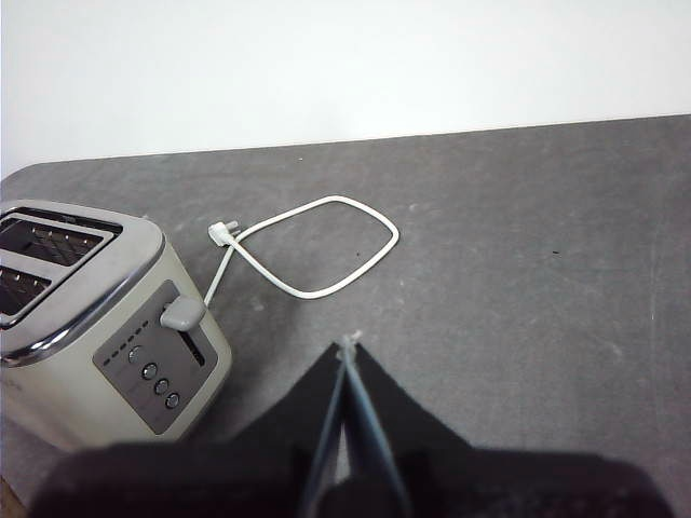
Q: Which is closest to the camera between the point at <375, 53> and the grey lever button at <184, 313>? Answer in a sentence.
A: Depth-wise, of the point at <375, 53> and the grey lever button at <184, 313>, the nearer is the grey lever button at <184, 313>.
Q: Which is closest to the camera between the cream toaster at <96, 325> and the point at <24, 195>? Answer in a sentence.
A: Depth-wise, of the cream toaster at <96, 325> and the point at <24, 195>, the nearer is the cream toaster at <96, 325>.
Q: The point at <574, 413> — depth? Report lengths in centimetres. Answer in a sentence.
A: The point at <574, 413> has a depth from the camera of 39.7 centimetres.
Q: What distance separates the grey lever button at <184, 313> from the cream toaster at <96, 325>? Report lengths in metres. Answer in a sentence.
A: The cream toaster at <96, 325> lies at a distance from the grey lever button at <184, 313> of about 0.062 metres.
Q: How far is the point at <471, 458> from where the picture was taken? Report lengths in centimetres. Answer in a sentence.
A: The z-distance from the camera to the point at <471, 458> is 5.8 centimetres.
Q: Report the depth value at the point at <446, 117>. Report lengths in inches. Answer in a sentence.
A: Along the camera's viewing axis, the point at <446, 117> is 30.1 inches out.
